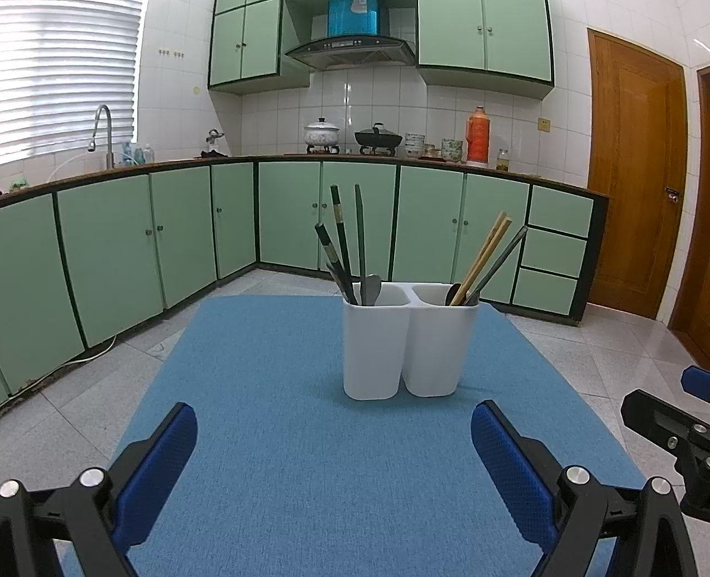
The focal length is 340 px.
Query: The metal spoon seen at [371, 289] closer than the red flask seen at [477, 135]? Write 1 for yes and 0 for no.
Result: 1
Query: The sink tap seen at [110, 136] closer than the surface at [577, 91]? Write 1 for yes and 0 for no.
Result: 1
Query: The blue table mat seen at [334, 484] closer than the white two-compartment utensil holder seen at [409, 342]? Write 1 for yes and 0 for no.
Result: 1
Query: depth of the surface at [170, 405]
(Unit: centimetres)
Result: around 33.8 cm
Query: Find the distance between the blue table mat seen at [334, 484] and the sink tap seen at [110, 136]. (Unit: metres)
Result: around 1.954 m
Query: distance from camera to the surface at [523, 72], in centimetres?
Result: around 142.6 cm
